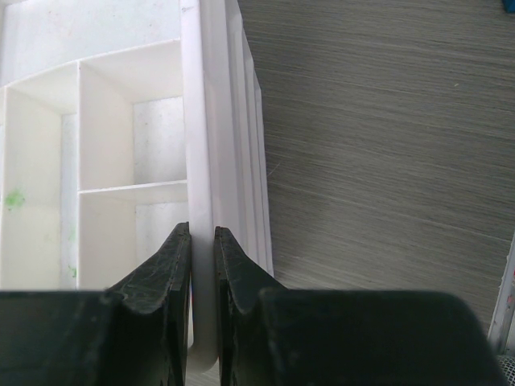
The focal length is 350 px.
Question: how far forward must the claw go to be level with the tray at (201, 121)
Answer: about 22 millimeters

